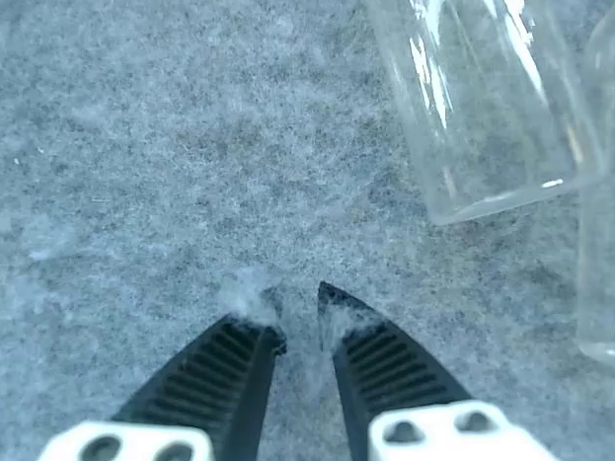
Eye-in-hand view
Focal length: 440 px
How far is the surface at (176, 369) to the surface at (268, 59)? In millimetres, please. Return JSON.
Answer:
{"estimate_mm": 96}
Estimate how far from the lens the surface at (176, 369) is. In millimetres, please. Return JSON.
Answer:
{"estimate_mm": 96}
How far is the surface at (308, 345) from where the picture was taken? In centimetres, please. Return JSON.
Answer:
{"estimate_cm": 13.3}
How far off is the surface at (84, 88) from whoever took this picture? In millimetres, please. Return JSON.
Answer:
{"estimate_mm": 145}
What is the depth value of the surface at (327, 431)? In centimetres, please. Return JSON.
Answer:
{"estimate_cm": 13.1}
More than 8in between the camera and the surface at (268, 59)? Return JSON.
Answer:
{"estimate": false}
